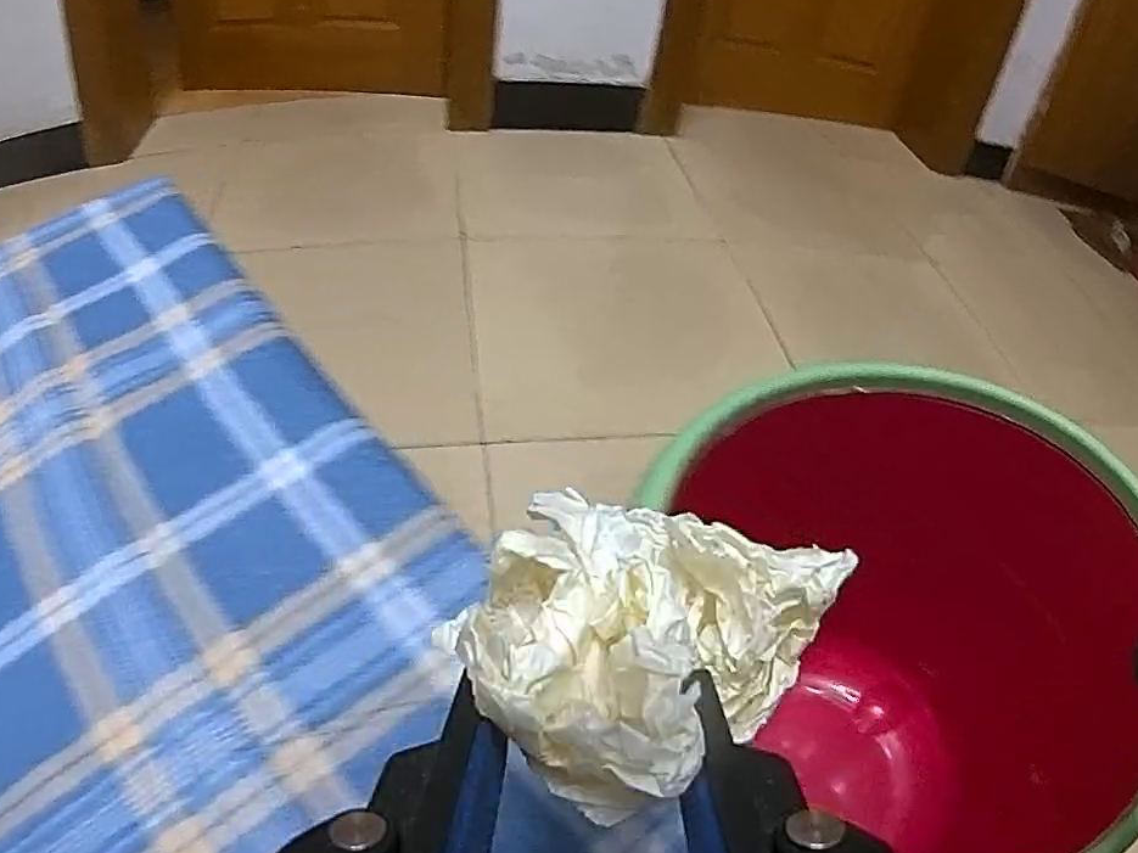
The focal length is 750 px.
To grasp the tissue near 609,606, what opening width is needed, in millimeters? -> Somewhere near 53 mm.
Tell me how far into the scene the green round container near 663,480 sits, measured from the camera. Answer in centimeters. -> Maybe 27.0 cm.
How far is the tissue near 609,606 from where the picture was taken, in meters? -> Roughly 0.107 m.
